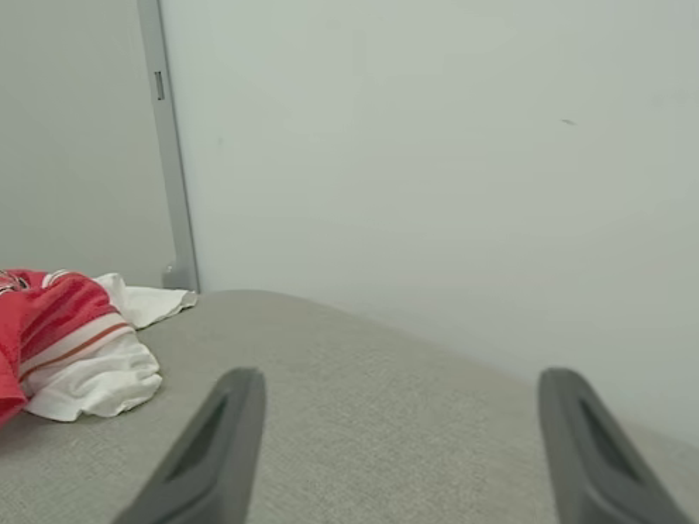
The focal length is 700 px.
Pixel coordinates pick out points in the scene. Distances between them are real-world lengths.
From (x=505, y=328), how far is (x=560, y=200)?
0.477 feet

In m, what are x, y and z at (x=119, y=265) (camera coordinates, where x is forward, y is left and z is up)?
(1.002, 0.325, -0.006)

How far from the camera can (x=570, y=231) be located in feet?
2.00

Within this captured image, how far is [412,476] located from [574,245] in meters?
0.32

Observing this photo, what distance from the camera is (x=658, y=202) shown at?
54.5cm

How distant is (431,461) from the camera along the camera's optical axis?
38.7 cm

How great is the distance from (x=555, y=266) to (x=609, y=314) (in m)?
0.07

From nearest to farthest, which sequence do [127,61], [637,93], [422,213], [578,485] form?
[578,485] → [637,93] → [422,213] → [127,61]

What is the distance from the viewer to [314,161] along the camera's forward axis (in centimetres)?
83.6

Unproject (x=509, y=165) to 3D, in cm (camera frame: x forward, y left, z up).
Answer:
(64.1, -14.8, 8.9)

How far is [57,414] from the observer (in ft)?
1.45

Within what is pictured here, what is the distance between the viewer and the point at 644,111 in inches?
21.31

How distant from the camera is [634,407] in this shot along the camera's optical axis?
23.29 inches

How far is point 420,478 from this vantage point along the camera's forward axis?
371mm

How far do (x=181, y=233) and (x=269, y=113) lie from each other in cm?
28.1

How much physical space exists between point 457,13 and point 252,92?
0.32m

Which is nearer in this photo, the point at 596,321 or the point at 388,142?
the point at 596,321

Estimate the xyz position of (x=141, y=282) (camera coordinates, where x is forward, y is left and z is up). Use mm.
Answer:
(1033, 303, -31)

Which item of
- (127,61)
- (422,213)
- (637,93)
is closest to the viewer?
(637,93)

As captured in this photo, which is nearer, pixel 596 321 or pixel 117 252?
pixel 596 321

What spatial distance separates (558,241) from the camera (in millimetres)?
620

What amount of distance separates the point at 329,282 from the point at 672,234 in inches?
17.24

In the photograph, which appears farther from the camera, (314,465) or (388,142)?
(388,142)
